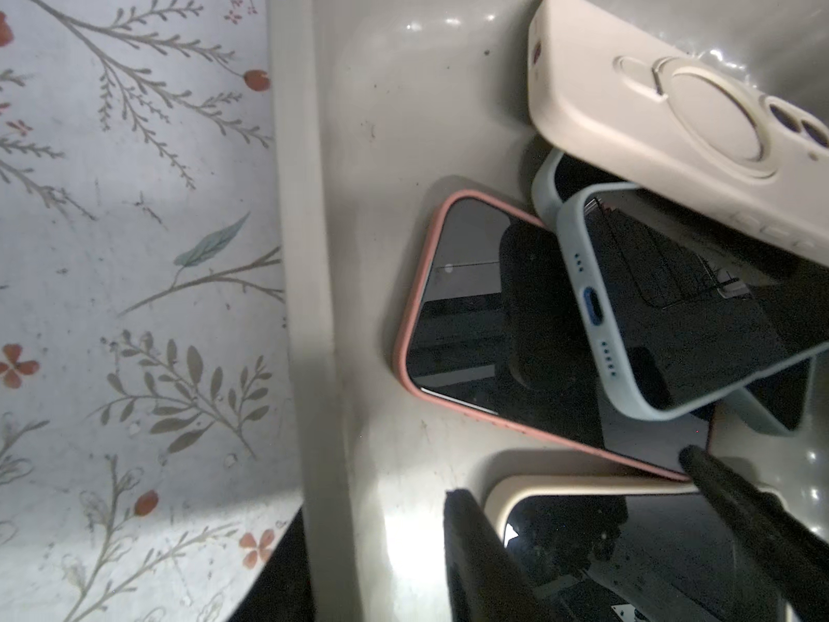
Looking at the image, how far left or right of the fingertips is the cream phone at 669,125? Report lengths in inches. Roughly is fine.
Best guess: 4 in to the right.
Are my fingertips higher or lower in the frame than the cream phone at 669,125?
The fingertips are lower in the frame.
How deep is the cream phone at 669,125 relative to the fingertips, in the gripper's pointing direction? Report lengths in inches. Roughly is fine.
It's 3 in.
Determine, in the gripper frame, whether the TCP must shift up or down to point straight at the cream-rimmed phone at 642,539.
Shift down.
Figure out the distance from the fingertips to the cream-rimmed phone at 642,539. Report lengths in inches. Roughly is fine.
Around 4 in to the cream-rimmed phone at 642,539.
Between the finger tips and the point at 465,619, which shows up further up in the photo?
The finger tips are further up in the photo.
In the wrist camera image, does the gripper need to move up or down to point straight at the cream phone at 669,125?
Go up.
